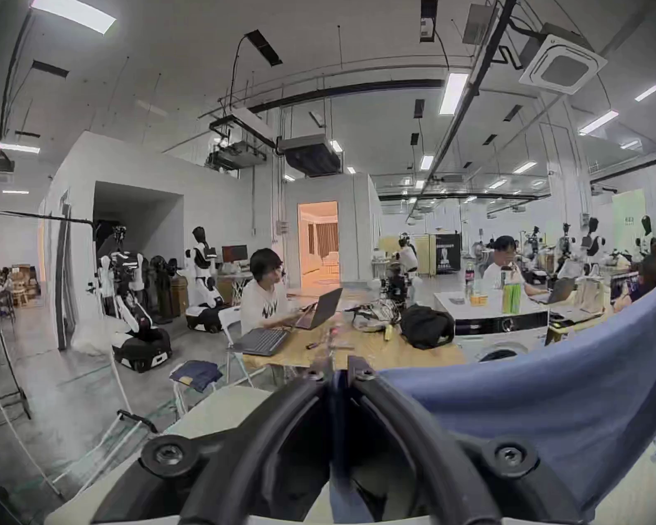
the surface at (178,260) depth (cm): 409.7
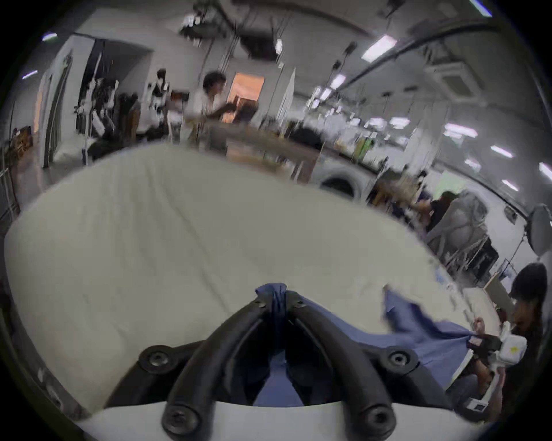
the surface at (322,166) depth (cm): 124.7
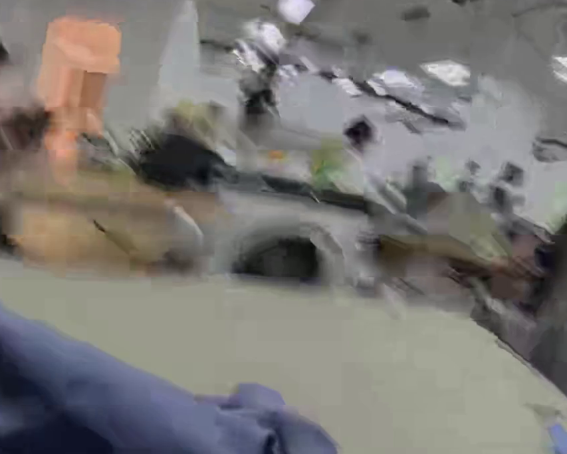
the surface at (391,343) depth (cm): 82.2
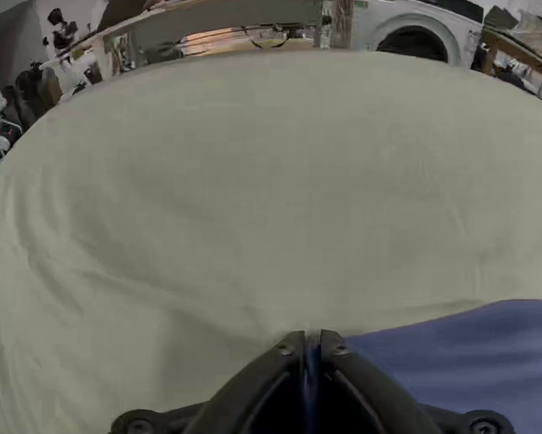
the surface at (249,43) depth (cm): 107.5
